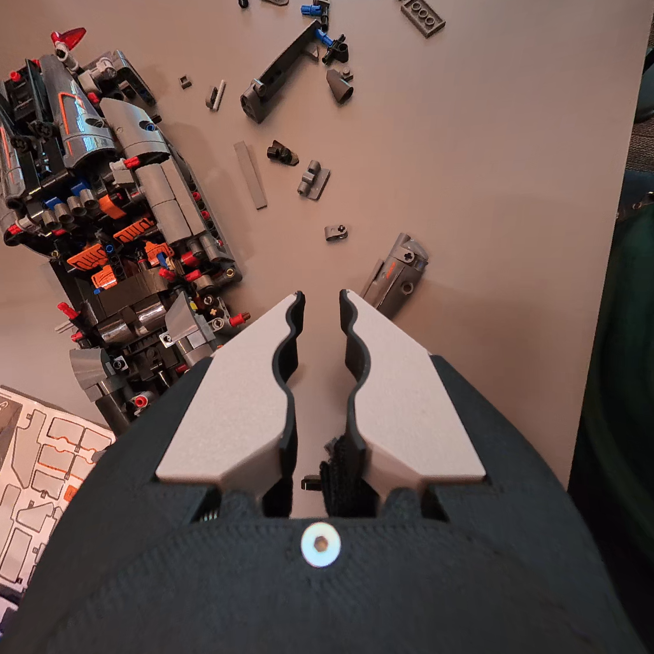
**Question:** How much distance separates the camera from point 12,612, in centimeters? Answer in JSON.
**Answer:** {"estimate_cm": 20.2}

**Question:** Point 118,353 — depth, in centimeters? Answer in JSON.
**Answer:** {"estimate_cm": 18.5}

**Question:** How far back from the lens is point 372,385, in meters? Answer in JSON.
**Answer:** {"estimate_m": 0.084}

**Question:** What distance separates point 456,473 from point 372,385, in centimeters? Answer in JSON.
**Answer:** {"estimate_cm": 2.9}

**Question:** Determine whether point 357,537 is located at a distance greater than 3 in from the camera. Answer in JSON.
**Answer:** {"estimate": false}

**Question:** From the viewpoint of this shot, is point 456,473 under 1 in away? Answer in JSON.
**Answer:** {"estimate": false}

